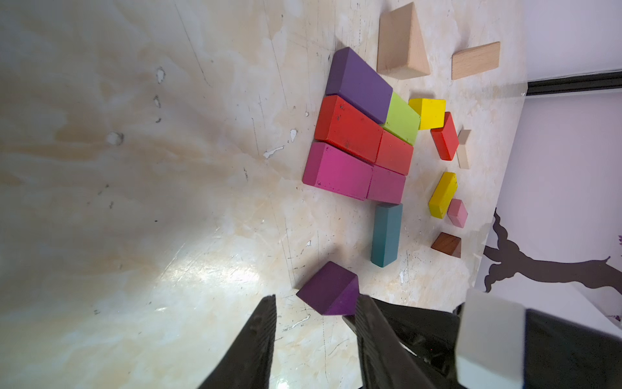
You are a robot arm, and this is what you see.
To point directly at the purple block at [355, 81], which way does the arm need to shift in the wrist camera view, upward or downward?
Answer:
up
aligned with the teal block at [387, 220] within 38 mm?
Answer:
no
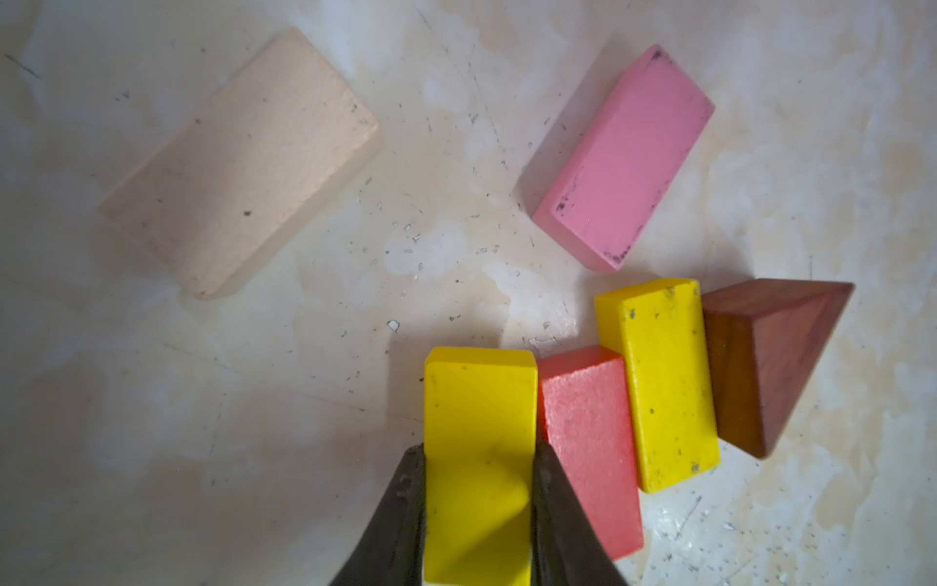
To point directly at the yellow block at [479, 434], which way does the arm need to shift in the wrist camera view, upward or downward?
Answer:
up
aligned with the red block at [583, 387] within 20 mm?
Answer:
no
